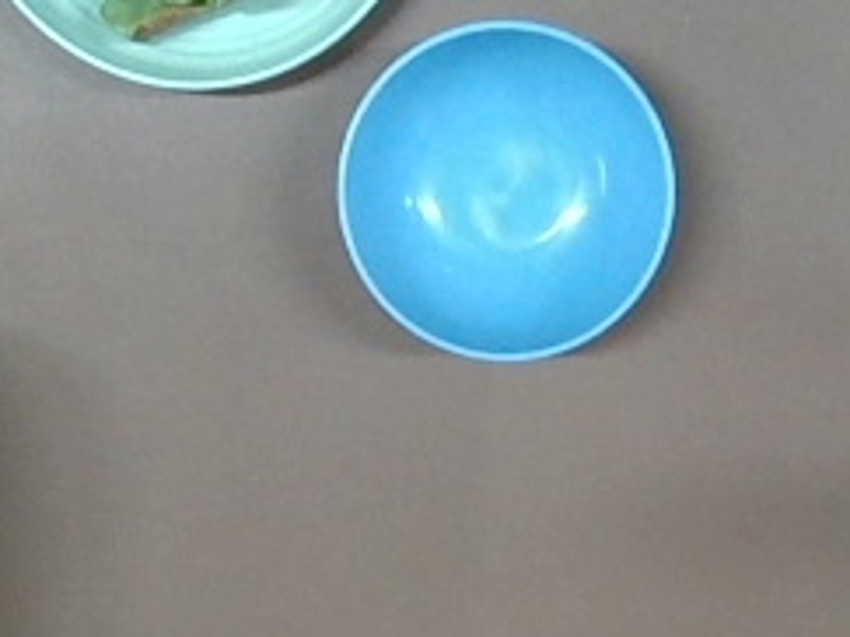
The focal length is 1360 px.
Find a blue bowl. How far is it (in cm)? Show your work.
Location: (505, 166)
Edge pixels: (507, 22), (507, 358)
Apparent size = 358 − 22 = 336 px
Physical size ≈ 13.5 cm
Distance from the camera = focal length × physical size ÷ apparent size = 1360 × 13.5 ÷ 336 = 54.6 cm
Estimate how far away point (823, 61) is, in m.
0.580
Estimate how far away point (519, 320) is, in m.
0.577
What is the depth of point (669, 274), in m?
0.604
